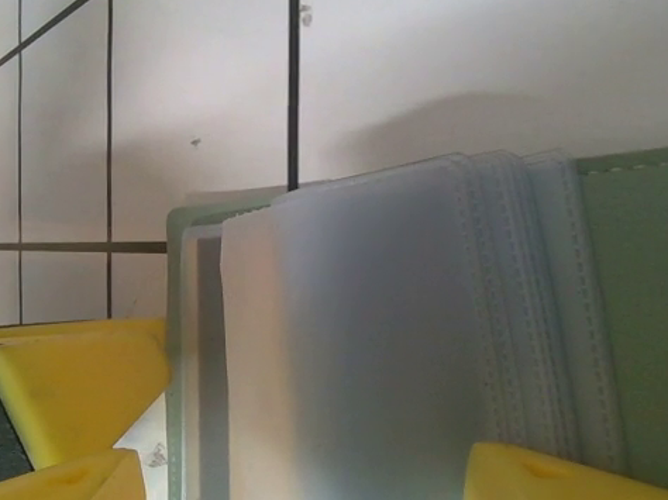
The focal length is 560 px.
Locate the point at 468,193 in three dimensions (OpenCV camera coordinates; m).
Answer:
(0.022, -0.009, 0.092)

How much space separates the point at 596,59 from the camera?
9.2cm

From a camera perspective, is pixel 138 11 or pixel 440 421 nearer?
pixel 440 421

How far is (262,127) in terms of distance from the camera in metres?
0.14

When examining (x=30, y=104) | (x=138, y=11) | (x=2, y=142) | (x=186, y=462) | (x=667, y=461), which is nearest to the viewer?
(x=667, y=461)

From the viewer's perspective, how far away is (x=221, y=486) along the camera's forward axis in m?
0.14

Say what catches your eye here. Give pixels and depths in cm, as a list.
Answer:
- frosted pocket leaves (378, 376): 9.4 cm

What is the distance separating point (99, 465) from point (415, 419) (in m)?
0.05

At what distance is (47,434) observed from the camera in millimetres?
107

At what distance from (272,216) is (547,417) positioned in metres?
0.06

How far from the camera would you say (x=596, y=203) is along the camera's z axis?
90 mm

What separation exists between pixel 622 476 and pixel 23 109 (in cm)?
28.8

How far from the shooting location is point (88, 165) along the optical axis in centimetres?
21.7

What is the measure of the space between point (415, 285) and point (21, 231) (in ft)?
0.81

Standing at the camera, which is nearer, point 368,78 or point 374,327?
point 374,327

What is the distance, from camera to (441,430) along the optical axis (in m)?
0.09

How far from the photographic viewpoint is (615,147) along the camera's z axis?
9.0 cm

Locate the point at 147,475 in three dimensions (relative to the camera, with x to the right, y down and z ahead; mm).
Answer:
(-65, 78, 185)
